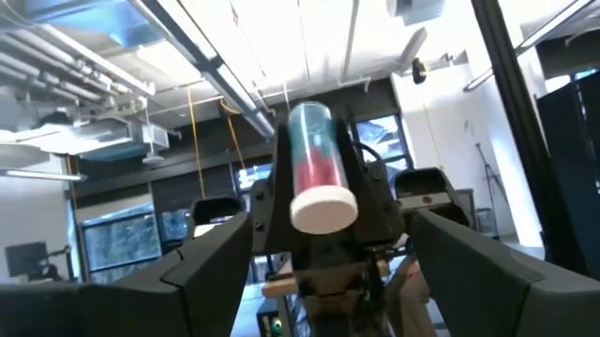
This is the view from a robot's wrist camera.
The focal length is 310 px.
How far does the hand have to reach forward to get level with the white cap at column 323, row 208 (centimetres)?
Around 1.0 cm forward.
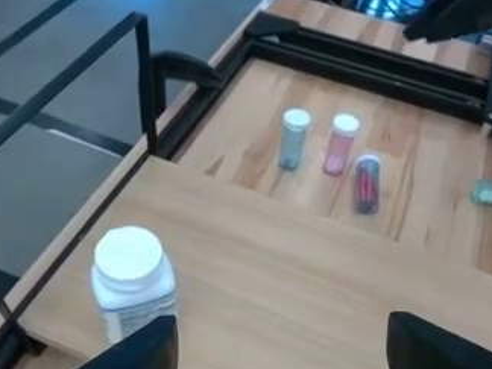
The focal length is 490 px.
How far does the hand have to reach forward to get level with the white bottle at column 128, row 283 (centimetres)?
Around 16.0 cm forward.
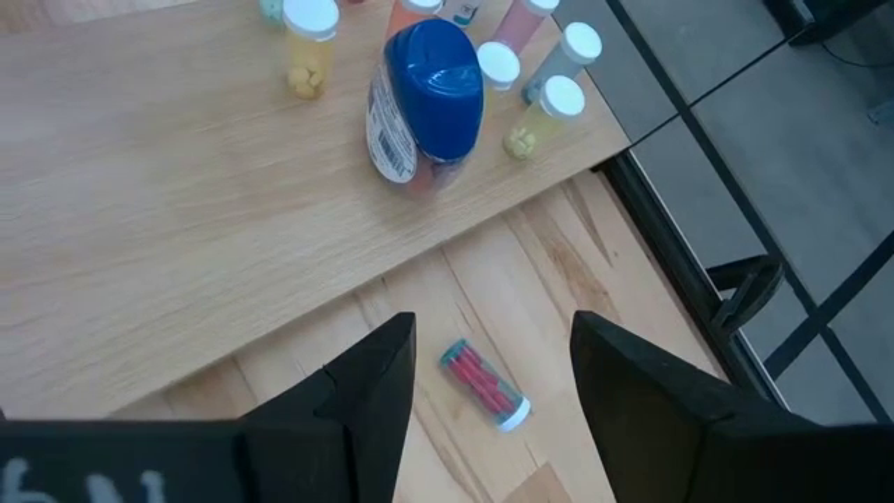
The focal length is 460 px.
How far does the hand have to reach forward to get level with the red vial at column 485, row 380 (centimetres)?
Around 15.2 cm forward.
